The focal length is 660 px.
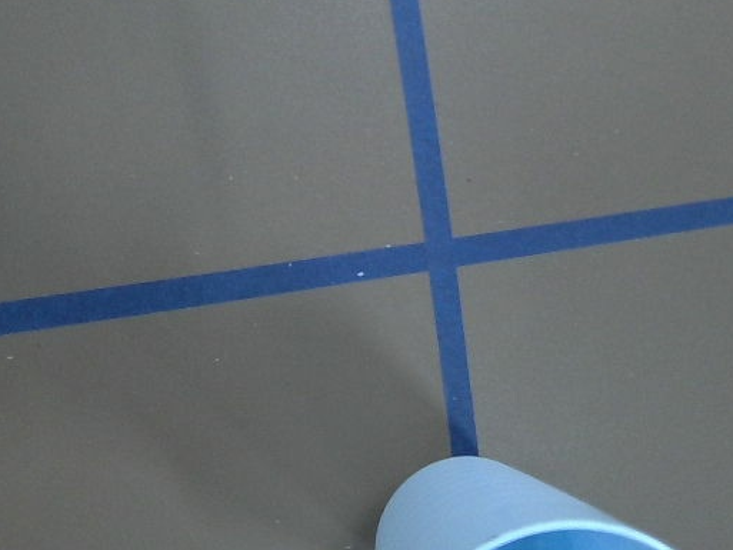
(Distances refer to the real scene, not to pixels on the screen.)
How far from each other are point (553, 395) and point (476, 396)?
2.9 cm

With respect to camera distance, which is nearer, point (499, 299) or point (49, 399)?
point (49, 399)

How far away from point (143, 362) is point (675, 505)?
201 millimetres

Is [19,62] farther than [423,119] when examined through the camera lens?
No

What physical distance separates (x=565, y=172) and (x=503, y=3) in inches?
2.39

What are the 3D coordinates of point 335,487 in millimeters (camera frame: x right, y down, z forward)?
(-11, 72, 222)

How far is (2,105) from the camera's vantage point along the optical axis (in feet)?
0.643

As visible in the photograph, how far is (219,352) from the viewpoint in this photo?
0.696 feet

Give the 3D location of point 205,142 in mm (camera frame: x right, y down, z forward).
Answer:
(-51, -42, 209)

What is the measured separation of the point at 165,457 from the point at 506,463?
0.118 metres

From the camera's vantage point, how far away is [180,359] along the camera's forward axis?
210mm

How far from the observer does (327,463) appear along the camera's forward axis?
0.221 m

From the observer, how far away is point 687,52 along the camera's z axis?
247 millimetres

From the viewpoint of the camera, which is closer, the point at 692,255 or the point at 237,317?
the point at 237,317

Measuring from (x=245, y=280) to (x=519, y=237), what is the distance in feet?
0.315

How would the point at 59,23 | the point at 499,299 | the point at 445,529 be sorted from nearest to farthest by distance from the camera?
the point at 445,529 < the point at 59,23 < the point at 499,299

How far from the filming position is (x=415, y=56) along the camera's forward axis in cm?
22.4

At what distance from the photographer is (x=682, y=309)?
24.9 centimetres

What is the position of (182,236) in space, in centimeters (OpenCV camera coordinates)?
(-5.8, -1.2, 20.9)

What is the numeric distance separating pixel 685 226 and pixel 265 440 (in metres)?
0.169

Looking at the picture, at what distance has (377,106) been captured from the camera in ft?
0.727

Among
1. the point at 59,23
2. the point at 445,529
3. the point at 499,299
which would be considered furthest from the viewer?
the point at 499,299

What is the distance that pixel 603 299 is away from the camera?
24.2 centimetres
